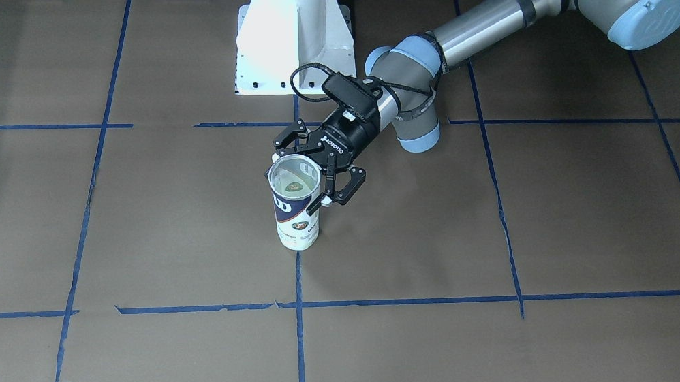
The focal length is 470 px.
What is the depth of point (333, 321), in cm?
82.1
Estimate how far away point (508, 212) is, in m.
0.930
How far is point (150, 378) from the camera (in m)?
0.775
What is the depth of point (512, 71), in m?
1.079
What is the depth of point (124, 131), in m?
0.965
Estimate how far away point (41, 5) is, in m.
1.098
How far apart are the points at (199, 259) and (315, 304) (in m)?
0.228
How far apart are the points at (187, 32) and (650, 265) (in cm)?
109.4
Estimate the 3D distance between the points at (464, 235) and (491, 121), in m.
0.290
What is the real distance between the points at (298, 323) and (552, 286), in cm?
47.5
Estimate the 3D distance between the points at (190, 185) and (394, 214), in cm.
40.5
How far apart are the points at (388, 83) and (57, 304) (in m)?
0.668
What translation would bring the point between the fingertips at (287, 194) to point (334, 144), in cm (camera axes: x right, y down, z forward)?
7.1, -7.8, 0.5
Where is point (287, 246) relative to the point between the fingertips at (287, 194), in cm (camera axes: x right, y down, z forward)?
-1.5, 7.9, 16.1
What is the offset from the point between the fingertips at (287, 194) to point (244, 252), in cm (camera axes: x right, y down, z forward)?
-9.6, 8.9, 16.0
